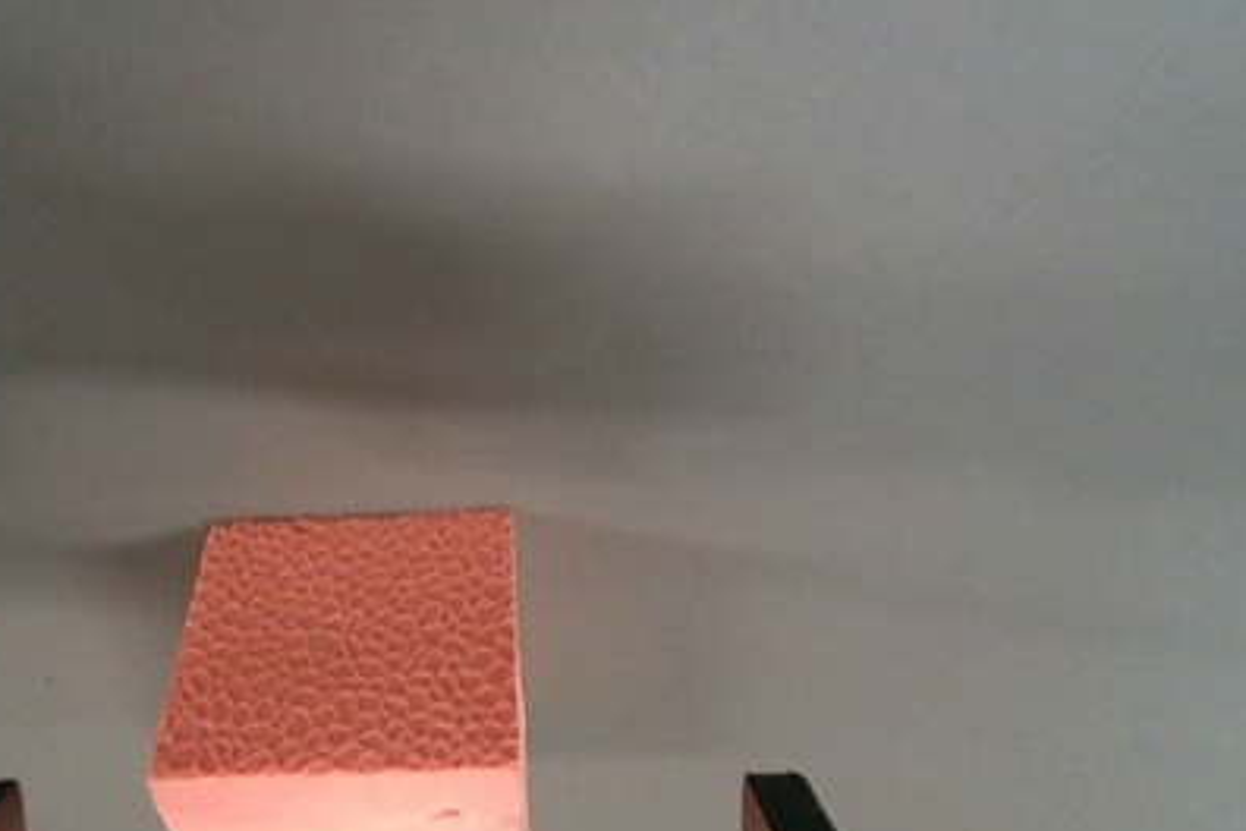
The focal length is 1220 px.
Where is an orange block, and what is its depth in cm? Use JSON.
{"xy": [338, 760], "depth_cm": 20.3}
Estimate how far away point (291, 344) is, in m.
0.226
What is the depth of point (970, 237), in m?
0.207
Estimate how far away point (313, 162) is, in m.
0.204
